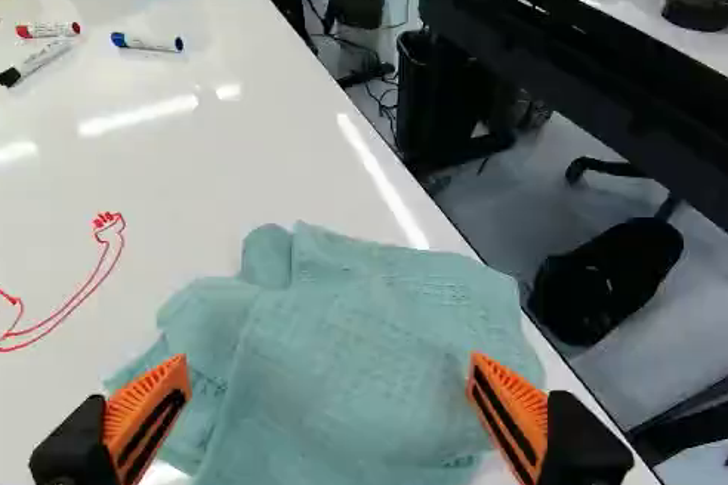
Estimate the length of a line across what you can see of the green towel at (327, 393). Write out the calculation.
Physical size ≈ 20.5 cm
Endpoints: (163, 304), (473, 473)
Size in pixels = √((473 - 163)² + (473 - 304)²) = 353 px
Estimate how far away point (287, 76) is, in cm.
43.2
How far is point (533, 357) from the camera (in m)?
0.201
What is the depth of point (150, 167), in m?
0.356
